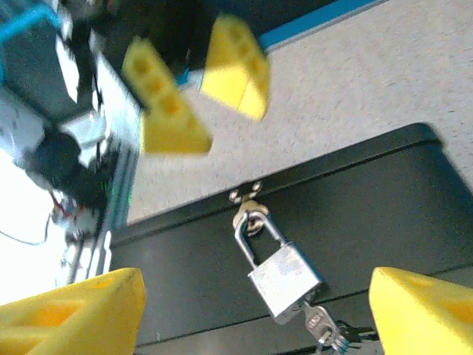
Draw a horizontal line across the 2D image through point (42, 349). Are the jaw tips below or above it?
Above.
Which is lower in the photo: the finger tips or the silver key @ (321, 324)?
The silver key @ (321, 324).
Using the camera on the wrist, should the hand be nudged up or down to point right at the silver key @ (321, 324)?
down
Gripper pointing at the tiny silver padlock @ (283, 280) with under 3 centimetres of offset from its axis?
No.
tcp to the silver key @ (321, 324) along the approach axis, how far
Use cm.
2.7
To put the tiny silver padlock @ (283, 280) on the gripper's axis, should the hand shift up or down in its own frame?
down
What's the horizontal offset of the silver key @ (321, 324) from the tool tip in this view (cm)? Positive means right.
+3.1
